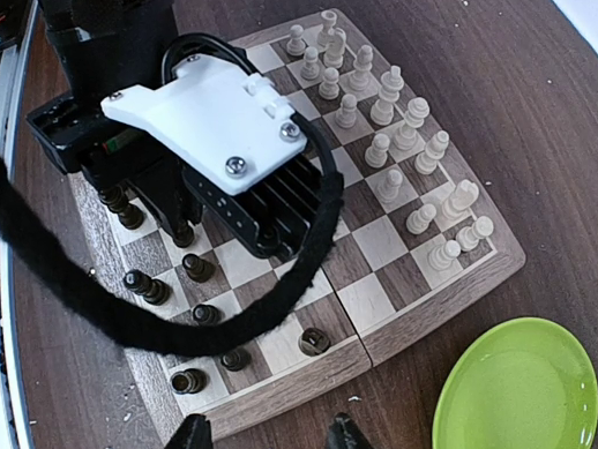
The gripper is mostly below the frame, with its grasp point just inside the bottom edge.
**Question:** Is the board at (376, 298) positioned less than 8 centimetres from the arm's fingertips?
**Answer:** No

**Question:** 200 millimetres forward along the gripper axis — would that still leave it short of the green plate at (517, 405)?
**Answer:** No

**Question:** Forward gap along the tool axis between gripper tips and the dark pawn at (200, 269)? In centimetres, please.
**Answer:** About 14.8 centimetres

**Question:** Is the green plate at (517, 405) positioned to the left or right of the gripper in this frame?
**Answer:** Right

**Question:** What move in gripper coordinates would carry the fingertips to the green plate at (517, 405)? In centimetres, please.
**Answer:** 18.7 centimetres to the right, 12.8 centimetres down and 8.9 centimetres forward

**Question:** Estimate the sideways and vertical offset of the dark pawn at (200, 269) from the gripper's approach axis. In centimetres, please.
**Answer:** 4.0 centimetres to the left and 3.8 centimetres down

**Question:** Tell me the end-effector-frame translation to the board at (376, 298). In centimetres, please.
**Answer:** 7.2 centimetres to the right, 5.6 centimetres down and 14.0 centimetres forward

